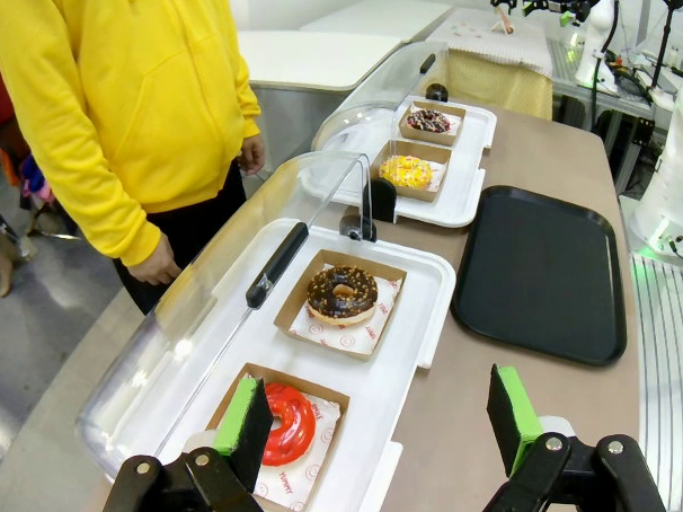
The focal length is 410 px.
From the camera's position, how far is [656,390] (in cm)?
52.5

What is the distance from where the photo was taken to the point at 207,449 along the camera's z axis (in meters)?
0.097

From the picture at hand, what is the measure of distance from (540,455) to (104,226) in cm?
59.9

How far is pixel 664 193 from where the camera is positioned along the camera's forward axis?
2.273 feet

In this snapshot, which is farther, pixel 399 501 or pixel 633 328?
pixel 633 328

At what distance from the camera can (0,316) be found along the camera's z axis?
5.450 ft

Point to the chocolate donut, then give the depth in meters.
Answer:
(342, 294), 0.527 meters

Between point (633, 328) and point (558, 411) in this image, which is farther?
point (633, 328)

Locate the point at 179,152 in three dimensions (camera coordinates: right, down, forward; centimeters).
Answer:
(-26.3, -16.8, 61.6)

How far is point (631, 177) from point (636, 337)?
4.529 ft

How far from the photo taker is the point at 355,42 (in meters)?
1.419

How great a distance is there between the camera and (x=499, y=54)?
4.005ft

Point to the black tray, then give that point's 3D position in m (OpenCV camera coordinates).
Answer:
(541,273), at (0.306, 0.026, 0.574)

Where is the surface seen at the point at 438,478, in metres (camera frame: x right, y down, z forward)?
(0.102, 0.234, 0.378)

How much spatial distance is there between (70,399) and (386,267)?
1521mm

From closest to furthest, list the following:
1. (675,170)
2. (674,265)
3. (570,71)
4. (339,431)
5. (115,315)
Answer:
1. (339,431)
2. (675,170)
3. (674,265)
4. (570,71)
5. (115,315)

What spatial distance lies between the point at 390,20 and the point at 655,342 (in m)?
1.757

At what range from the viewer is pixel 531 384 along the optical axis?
17.62 inches

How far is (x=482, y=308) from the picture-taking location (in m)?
0.536
